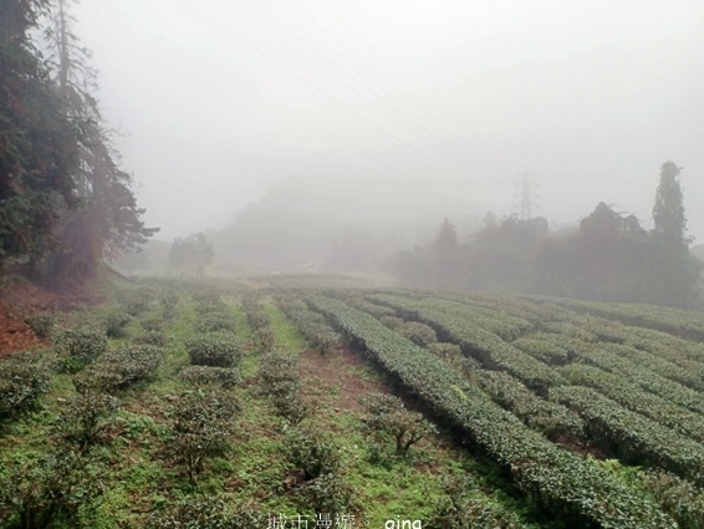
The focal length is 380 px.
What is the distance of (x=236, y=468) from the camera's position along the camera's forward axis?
7020mm

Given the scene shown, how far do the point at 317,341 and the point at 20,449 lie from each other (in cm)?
1041

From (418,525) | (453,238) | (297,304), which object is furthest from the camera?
(453,238)

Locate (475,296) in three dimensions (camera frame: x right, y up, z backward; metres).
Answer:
(11.62, -3.02, -36.42)

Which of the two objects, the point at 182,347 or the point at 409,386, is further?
the point at 182,347

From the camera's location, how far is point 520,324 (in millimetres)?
22362

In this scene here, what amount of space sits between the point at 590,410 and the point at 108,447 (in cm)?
1110

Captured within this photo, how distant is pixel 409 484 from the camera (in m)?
7.60

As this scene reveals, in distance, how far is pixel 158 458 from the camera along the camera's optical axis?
6786 mm

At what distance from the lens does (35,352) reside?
1057cm

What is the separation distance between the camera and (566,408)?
10.5m

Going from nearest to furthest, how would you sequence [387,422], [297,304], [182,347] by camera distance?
1. [387,422]
2. [182,347]
3. [297,304]

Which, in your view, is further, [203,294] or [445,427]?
[203,294]

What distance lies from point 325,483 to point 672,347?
19638 mm

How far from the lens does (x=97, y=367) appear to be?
357 inches

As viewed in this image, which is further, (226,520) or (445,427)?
(445,427)

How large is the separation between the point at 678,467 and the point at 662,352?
11917 millimetres

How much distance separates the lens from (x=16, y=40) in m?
13.2

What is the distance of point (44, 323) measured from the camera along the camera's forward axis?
41.7 ft

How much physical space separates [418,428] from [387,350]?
5.91 meters

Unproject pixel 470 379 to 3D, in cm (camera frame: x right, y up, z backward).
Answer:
(414, -400, -1358)

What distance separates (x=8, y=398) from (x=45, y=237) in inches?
363

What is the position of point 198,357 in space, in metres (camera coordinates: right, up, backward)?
(-4.84, -2.93, -12.02)
